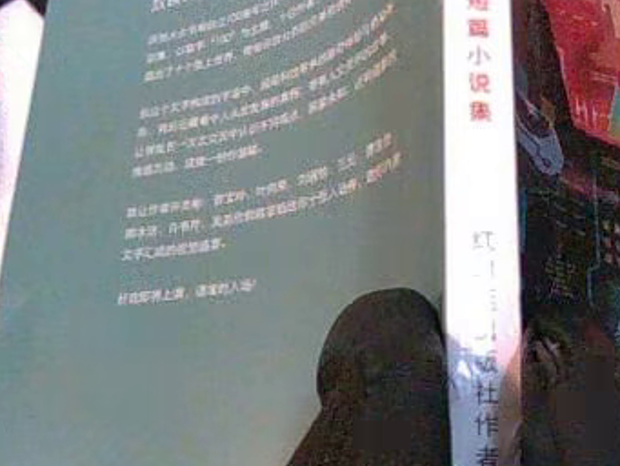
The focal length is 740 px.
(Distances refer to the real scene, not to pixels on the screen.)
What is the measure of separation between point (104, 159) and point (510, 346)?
12.9cm

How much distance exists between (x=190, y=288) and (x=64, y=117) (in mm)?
64

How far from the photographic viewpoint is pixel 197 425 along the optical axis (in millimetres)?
145

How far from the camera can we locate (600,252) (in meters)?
0.120

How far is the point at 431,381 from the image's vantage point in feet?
0.249

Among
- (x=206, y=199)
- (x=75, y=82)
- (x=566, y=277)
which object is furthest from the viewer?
(x=75, y=82)

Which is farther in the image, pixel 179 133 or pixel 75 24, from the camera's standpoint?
pixel 75 24

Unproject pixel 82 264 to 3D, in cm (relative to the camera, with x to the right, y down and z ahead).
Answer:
(-5.0, 0.7, 17.3)

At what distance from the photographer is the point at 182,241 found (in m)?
0.162

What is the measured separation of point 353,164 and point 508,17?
2.22 inches

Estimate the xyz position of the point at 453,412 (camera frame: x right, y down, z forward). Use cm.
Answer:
(1.5, 1.9, 7.7)

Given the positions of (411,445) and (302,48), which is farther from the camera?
(302,48)

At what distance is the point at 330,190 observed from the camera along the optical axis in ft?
0.478

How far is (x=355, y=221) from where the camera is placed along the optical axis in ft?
0.454

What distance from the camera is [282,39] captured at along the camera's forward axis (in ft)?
0.558

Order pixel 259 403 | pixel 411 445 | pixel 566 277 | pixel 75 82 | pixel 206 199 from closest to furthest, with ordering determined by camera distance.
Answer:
pixel 411 445 → pixel 566 277 → pixel 259 403 → pixel 206 199 → pixel 75 82

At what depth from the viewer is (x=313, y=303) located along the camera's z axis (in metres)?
0.140

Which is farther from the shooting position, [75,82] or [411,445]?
[75,82]

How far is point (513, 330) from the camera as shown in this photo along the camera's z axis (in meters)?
0.078

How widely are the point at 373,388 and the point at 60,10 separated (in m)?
0.168

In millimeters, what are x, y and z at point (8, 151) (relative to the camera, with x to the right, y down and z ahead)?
(-74, -20, 196)

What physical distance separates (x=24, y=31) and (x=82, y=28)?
20 mm
